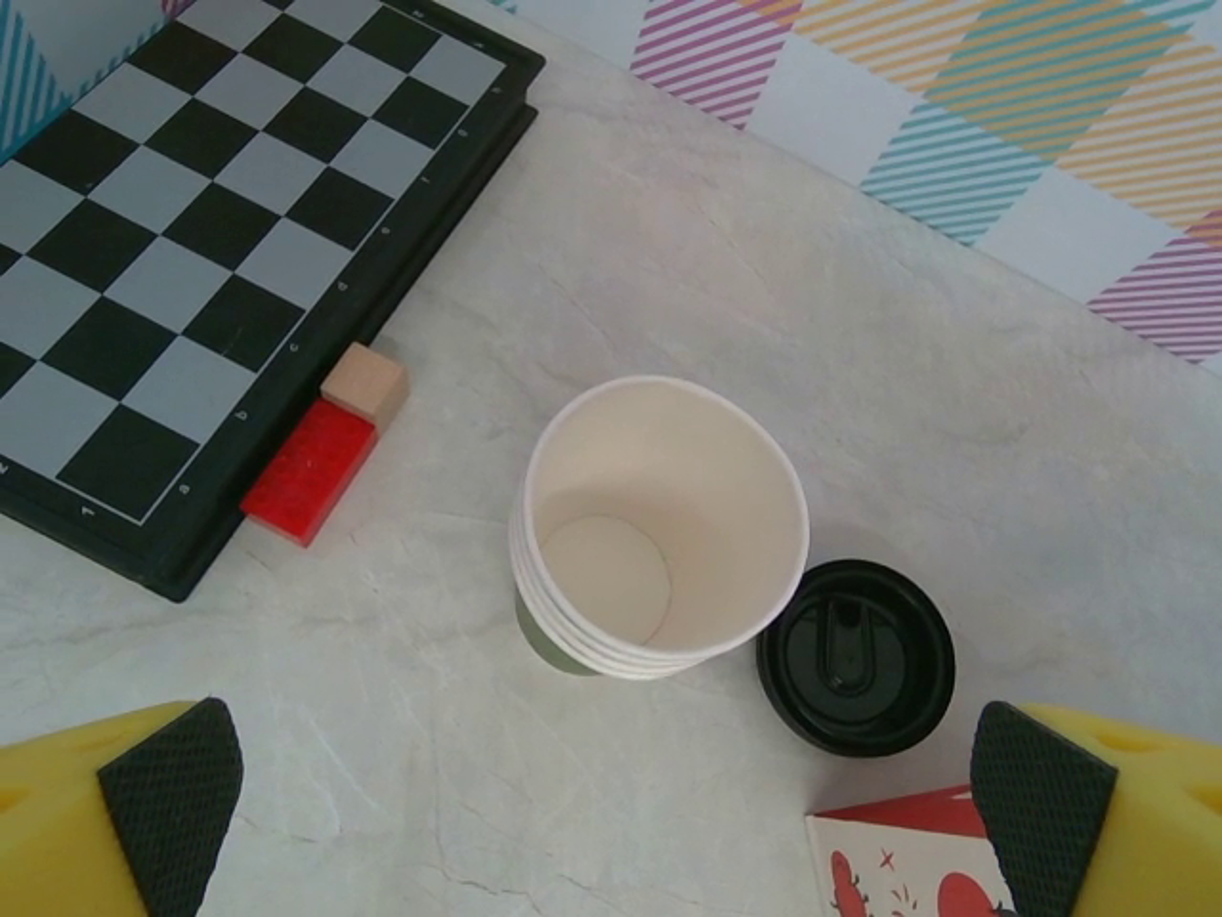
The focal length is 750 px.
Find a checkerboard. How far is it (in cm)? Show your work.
Position in the image: (172, 249)
Edge pixels: (50, 124), (348, 341)
Apparent size = sqrt((348 - 50)**2 + (341 - 124)**2) = 369 px
True size ~ 18.3 cm
Distance = focal length * true size / apparent size = 750 * 18.3 / 369 = 37.2 cm
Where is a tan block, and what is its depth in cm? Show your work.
Position in the image: (363, 379)
Edge pixels: (337, 364), (401, 406)
Apparent size = sqrt((401 - 337)**2 + (406 - 364)**2) = 77 px
True size ~ 3.6 cm
Distance = focal length * true size / apparent size = 750 * 3.6 / 77 = 35.1 cm
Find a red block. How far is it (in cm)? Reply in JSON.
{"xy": [310, 472], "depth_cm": 34.6}
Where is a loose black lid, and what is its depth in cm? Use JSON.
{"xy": [856, 656], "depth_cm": 36.3}
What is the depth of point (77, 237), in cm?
34.4
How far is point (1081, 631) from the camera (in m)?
0.415
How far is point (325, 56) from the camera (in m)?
0.414
